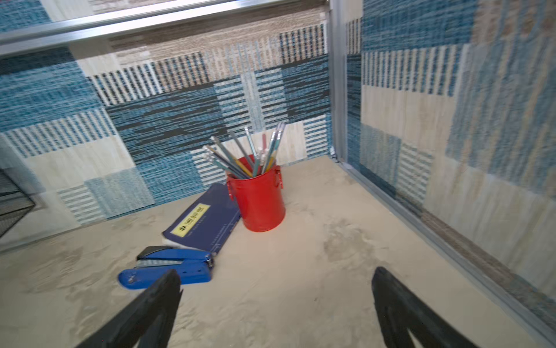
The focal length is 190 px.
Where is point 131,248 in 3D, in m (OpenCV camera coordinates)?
(-0.302, 0.151, 0.410)

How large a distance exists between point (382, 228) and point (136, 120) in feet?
1.888

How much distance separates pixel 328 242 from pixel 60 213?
0.676 meters

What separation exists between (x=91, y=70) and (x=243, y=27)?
0.336 meters

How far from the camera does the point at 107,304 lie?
31.4cm

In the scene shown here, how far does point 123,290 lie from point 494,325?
0.507 m

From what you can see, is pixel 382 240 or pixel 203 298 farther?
pixel 382 240

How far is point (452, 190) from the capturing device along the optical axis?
12.23 inches

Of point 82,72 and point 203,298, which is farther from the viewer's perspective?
point 82,72

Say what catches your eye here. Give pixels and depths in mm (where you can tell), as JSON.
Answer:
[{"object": "navy book", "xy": [204, 223], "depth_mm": 413}, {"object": "blue stapler", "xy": [166, 265]}, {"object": "red pencil cup", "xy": [260, 202], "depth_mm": 351}]

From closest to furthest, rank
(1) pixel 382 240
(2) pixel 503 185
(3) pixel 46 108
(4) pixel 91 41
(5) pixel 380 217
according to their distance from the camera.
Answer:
1. (2) pixel 503 185
2. (1) pixel 382 240
3. (5) pixel 380 217
4. (4) pixel 91 41
5. (3) pixel 46 108

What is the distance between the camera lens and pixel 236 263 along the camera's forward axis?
1.094ft

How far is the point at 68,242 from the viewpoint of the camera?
46.9cm

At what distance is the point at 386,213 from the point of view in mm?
363

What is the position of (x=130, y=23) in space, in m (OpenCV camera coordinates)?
(-0.276, -0.264, 0.372)

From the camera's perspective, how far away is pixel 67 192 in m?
0.497

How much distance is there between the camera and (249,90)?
19.75 inches

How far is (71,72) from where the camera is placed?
406mm
